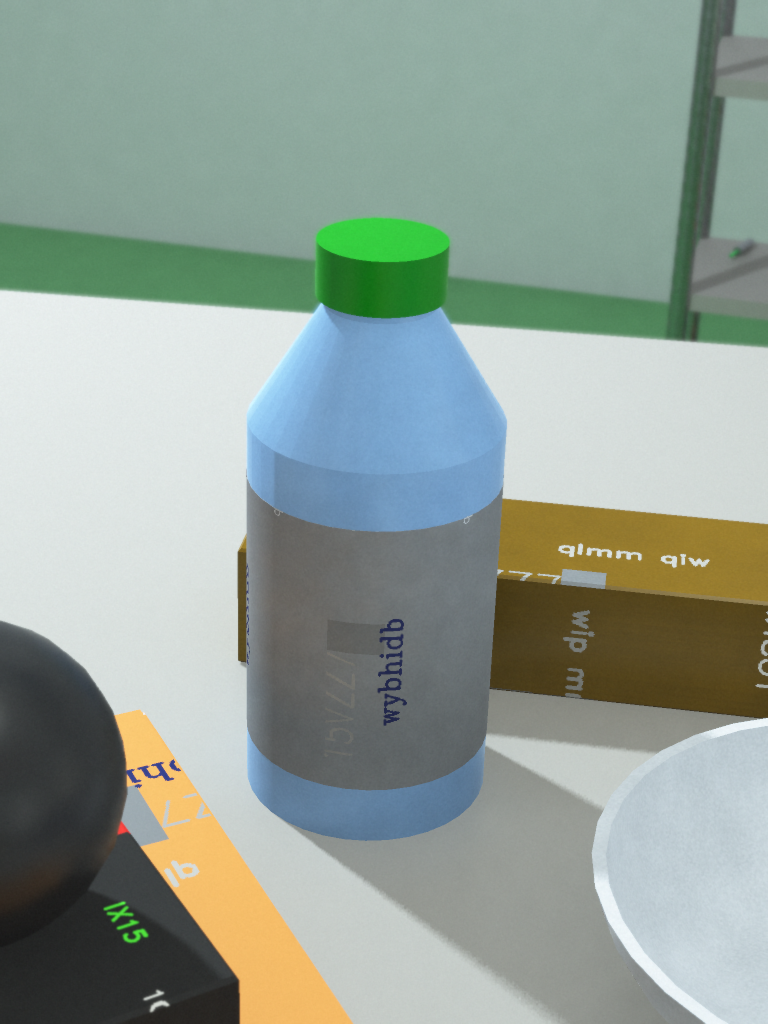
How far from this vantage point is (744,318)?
3.12 metres

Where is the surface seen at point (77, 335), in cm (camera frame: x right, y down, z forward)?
(-12.0, -6.9, 74.3)

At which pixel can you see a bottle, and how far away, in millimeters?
(372, 548), 423 millimeters

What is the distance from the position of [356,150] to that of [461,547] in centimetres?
283.6

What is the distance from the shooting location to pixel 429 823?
463mm

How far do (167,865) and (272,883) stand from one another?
0.163 ft

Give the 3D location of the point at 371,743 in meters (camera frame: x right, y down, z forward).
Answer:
(-0.003, 0.055, 0.447)

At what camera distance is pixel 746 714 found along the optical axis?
1.683ft

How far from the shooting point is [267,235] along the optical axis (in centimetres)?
330.8

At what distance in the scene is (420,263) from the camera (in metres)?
0.41

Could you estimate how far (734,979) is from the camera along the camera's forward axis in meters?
0.41

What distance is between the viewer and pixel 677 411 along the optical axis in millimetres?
696

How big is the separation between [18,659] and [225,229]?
10.066ft

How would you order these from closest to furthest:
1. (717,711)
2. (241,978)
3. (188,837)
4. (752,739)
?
(241,978)
(188,837)
(752,739)
(717,711)

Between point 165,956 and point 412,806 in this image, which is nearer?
point 165,956

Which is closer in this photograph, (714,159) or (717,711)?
(717,711)

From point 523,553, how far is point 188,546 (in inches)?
4.87

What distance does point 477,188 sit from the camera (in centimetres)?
317.3
